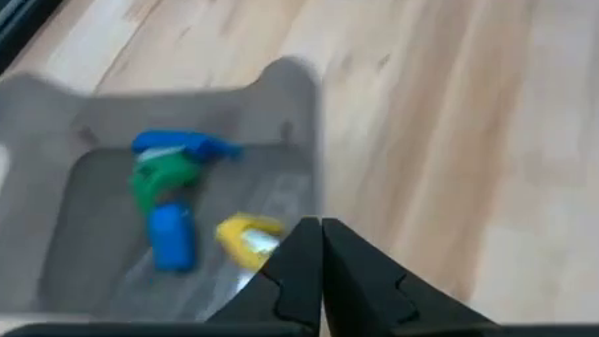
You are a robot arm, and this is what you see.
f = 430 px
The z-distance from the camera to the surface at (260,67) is 13 inches.
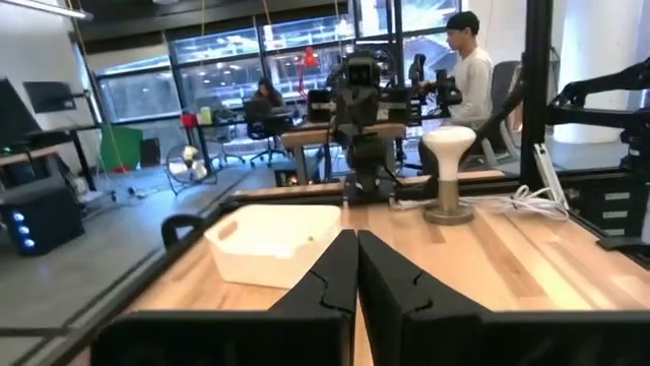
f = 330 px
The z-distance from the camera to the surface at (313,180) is 104 inches.
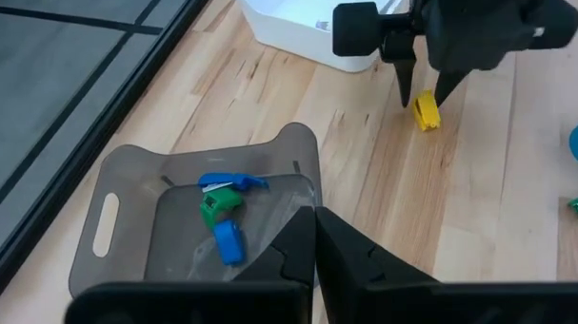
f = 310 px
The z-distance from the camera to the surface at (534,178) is 11 inches.
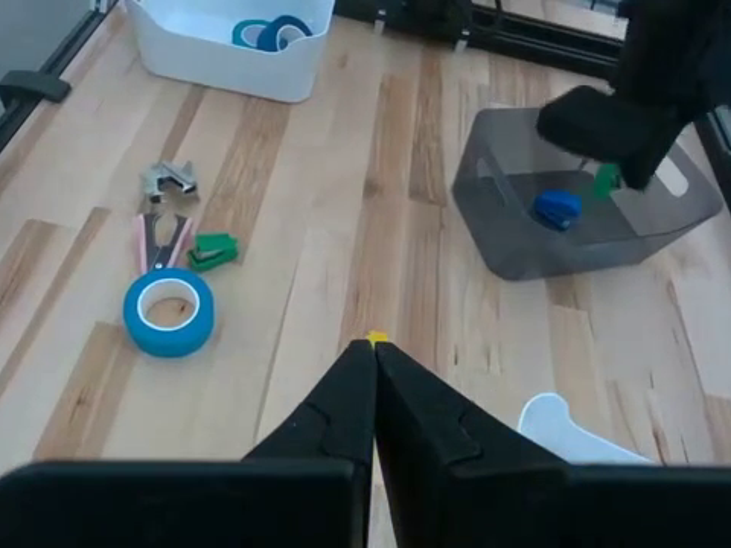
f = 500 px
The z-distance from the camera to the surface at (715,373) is 17 inches.
